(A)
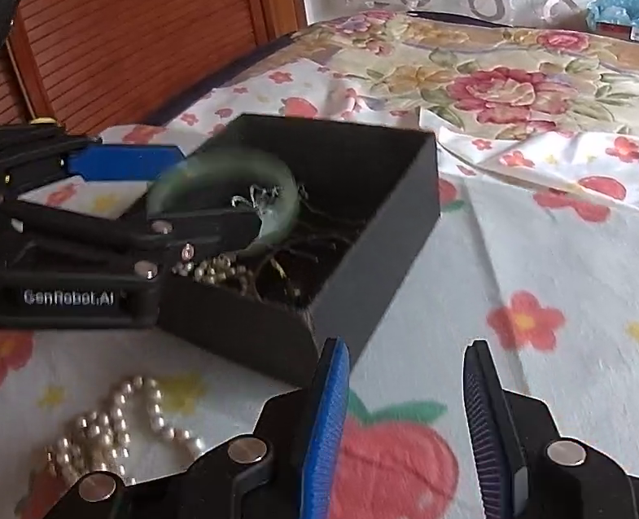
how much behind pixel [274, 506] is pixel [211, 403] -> 14.5 centimeters
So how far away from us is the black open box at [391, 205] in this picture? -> 20.9 centimeters
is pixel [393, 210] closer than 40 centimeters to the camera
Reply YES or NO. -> YES
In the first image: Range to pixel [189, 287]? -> 20.0 centimeters
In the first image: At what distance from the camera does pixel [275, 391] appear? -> 21.7 centimeters
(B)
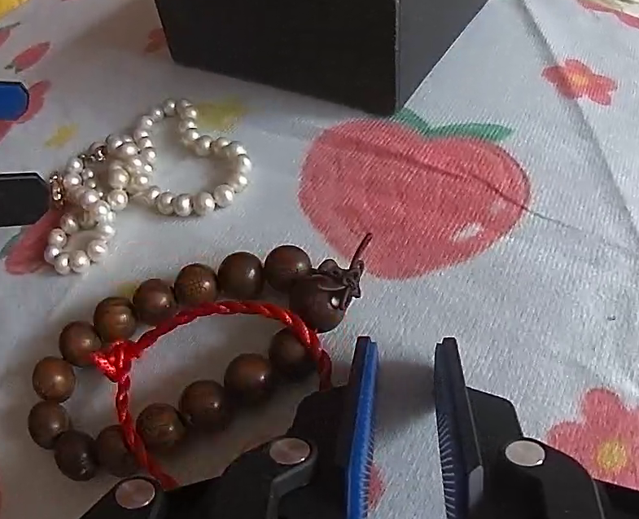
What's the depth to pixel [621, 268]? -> 13.8 centimeters
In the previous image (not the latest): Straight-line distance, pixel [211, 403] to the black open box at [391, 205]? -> 11.9 centimeters
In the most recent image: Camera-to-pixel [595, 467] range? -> 10.5 centimeters
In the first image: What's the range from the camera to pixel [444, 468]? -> 17.4 centimeters
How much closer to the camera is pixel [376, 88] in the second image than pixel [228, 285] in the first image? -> 8.2 centimeters
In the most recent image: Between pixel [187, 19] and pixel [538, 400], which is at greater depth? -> pixel [187, 19]
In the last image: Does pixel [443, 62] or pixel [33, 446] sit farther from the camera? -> pixel [443, 62]
